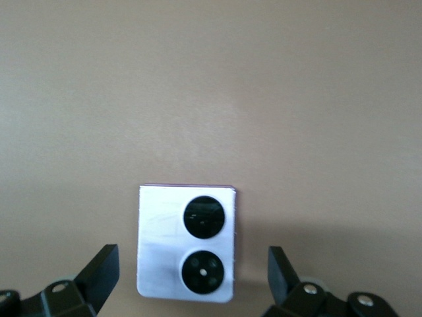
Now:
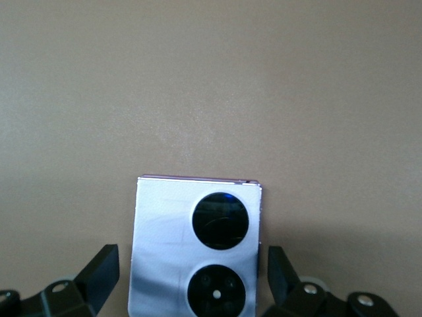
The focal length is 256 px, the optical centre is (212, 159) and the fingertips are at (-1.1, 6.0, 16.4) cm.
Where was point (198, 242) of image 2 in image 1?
[188, 234]
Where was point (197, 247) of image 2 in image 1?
[187, 238]
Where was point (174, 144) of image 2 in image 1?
[167, 158]
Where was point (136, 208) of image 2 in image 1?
[140, 209]
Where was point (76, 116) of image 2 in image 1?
[85, 137]
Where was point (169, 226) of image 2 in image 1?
[165, 222]
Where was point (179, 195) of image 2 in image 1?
[173, 198]
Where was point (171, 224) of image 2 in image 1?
[167, 221]
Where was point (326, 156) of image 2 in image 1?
[286, 163]
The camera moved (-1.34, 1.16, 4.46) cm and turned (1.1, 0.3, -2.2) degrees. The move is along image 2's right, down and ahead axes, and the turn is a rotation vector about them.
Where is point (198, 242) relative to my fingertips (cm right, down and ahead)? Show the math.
Same point in image 1: (188, 234)
Lens distortion: small
Without the rotation = (188, 234) rotated by (-1.1, -0.3, 2.2) degrees = (184, 238)
Disparity in x = 184 − 198 = -14 px
Pixels from centre = 184 − 212 = -28 px
Depth = (focal length × move right − pixels from centre × move ahead) ÷ disparity = (256 × (-1.34) − (-28) × 4.46) ÷ (-14) = (-343.04 − (-124.88)) ÷ (-14) = -218.16 ÷ (-14) = 15.6 cm
Right of the camera = (x − centre x) × depth ÷ focal length = (198 − 212) × 15.6 ÷ 256 = -0.9 cm
Down from the camera = (y − centre y) × depth ÷ focal length = (242 − 159) × 15.6 ÷ 256 = 5.1 cm
From the fingertips = (right, down, depth) − fingertips = (-0.9, 5.1, 15.6) − (-1.1, 6.0, 16.4) = (0.2, -0.9, -0.8) cm
Between the fingers? yes
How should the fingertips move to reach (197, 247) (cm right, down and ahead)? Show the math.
Same point in image 1: (187, 238)
Lens distortion: small
Without the rotation = (187, 238) rotated by (-1.1, -0.3, 2.2) degrees = (182, 242)
Disparity in x = 182 − 197 = -15 px
Pixels from centre = 182 − 212 = -30 px
Depth = (focal length × move right − pixels from centre × move ahead) ÷ disparity = (256 × (-1.34) − (-30) × 4.46) ÷ (-15) = (-343.04 − (-133.8)) ÷ (-15) = -209.24 ÷ (-15) = 13.9 cm
Right of the camera = (x − centre x) × depth ÷ focal length = (197 − 212) × 13.9 ÷ 256 = -0.8 cm
Down from the camera = (y − centre y) × depth ÷ focal length = (247 − 159) × 13.9 ÷ 256 = 4.8 cm
From the fingertips = (right, down, depth) − fingertips = (-0.8, 4.8, 13.9) − (-1.1, 6.0, 16.4) = (0.3, -1.2, -2.5) cm
Between the fingers? maybe
